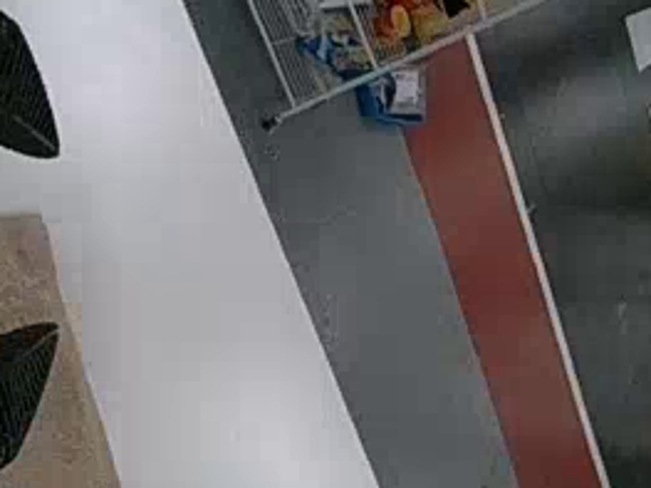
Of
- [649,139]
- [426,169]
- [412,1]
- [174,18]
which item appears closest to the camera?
[174,18]

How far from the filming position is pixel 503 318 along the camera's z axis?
2555 millimetres

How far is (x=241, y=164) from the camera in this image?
1.198 ft

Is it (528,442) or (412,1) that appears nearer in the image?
(412,1)

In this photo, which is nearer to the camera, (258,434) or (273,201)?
(258,434)

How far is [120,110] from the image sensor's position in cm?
29.8

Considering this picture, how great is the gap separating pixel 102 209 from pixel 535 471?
2.735 m

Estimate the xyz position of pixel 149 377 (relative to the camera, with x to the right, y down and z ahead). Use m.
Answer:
(-0.099, 0.075, 0.290)

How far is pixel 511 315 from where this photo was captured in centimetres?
261.8

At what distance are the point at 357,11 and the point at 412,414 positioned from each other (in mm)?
1302

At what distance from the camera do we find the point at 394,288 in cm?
192.9

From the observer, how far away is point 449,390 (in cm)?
210.4

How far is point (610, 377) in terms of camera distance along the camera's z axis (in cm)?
357.7

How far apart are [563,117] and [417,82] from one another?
6.958ft

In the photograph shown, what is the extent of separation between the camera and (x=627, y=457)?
357.6 centimetres

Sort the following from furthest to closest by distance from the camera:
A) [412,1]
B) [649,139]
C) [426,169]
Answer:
[649,139] → [426,169] → [412,1]

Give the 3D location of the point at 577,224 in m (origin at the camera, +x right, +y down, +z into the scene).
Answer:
(1.551, -0.125, 3.577)

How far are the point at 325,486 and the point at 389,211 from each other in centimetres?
163.2

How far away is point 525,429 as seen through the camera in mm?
2566

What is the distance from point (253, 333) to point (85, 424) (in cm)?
12.4

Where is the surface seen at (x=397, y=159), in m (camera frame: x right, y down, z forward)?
(0.260, -0.316, 2.063)

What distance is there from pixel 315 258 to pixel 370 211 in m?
0.347

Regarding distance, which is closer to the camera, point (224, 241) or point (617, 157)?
point (224, 241)
